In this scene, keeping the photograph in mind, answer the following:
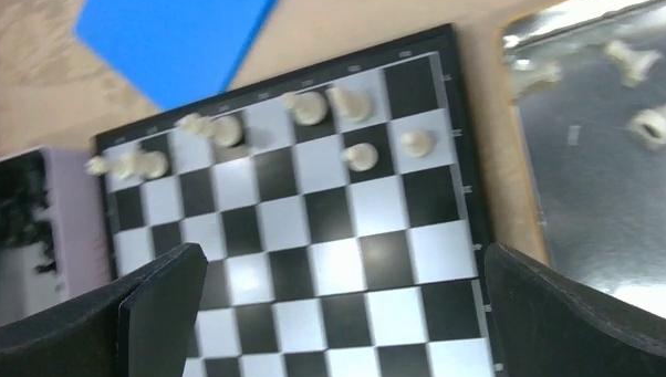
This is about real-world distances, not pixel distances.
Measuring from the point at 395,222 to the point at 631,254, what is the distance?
123mm

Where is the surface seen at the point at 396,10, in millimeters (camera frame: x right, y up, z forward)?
(39, 109, 297)

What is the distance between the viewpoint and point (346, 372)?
284 mm

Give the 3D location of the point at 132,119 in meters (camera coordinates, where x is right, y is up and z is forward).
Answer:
(-0.156, 0.053, 0.380)

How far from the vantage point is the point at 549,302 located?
0.10 m

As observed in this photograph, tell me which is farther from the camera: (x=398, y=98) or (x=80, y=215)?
(x=80, y=215)

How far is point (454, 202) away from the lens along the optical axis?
262 mm

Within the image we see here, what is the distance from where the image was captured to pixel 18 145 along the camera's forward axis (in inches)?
17.08

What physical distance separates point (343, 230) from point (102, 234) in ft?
0.65

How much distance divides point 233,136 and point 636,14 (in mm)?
237

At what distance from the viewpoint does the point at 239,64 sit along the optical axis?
13.38 inches

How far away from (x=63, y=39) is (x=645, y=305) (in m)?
0.46

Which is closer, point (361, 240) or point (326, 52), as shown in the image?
point (361, 240)

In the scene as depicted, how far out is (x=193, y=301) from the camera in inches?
5.49

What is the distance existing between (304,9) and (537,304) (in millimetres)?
268

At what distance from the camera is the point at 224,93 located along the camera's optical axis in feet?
1.07

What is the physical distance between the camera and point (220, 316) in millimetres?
321

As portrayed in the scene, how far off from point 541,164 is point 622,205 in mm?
45

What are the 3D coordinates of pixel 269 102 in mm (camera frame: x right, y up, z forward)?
(-40, 55, 310)

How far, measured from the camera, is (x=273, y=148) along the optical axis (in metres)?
0.31

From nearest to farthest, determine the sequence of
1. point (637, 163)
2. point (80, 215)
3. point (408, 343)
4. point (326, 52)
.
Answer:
point (637, 163), point (408, 343), point (326, 52), point (80, 215)

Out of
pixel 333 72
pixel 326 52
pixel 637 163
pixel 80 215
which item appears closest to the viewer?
pixel 637 163

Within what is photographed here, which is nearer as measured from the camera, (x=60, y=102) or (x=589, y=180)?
(x=589, y=180)
